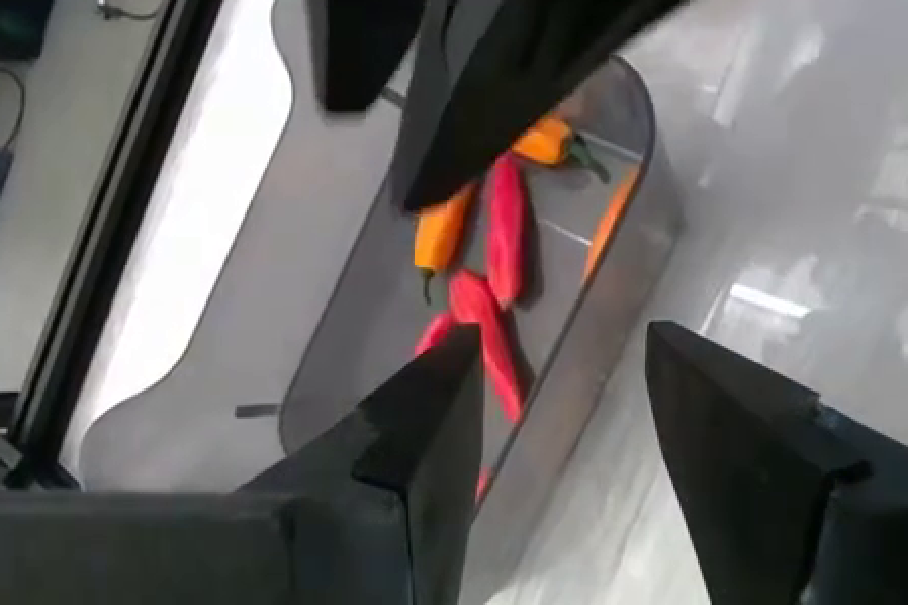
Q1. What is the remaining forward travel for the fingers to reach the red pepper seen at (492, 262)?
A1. About 0.131 m

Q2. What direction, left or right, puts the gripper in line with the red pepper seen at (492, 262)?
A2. Left

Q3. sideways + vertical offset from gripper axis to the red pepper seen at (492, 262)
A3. Left: 0.014 m, then down: 0.033 m

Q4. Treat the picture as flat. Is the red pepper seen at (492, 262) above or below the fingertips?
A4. Above

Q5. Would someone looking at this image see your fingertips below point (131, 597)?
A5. No

